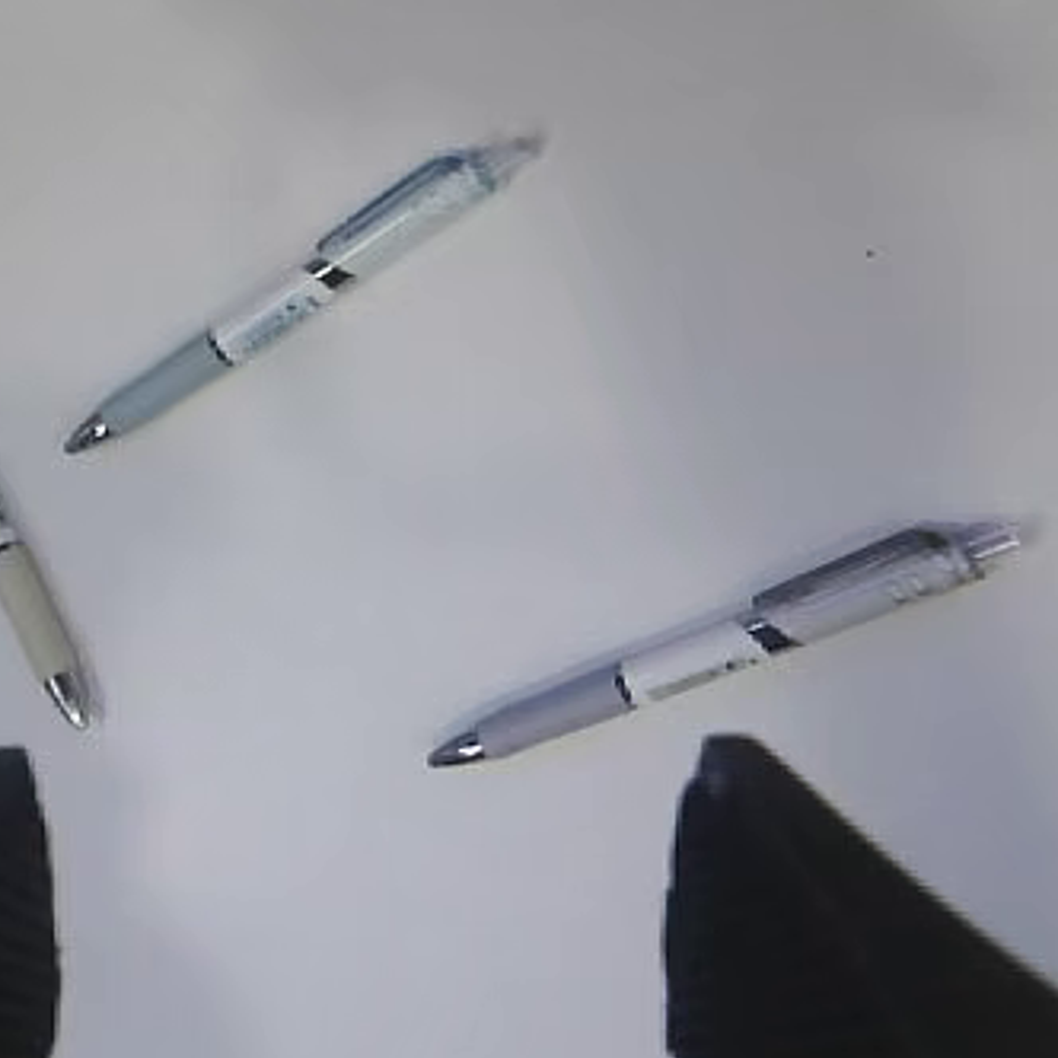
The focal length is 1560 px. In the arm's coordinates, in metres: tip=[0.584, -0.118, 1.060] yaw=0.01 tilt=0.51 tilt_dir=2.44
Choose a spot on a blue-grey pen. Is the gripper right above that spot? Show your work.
Blue-grey pen: at (466, 176)
Spot straight below the gripper: (769, 455)
Error right in the picture ≈ -0.075 m
Error up in the picture ≈ 0.067 m
Picture right, in the arm's axes = (cos(yaw), sin(yaw)) = (cos(0.01), sin(0.01)) = (1.000, 0.010)
Picture up, in the arm's axes = (-sin(yaw), cos(yaw)) = (-0.010, 1.000)
Move = error right × picture right + error up × picture up = -0.075 × (1.000, 0.010) + 0.067 × (-0.010, 1.000) = (-0.076, 0.066) m
New position = tip + move = (0.584, -0.118) + (-0.076, 0.066) = (0.508, -0.052) m
Distance to move = √((-0.076)² + 0.066²) = 0.101 m
Lined up (within 0.02 m)? 0.101 ≥ 0.02, so no
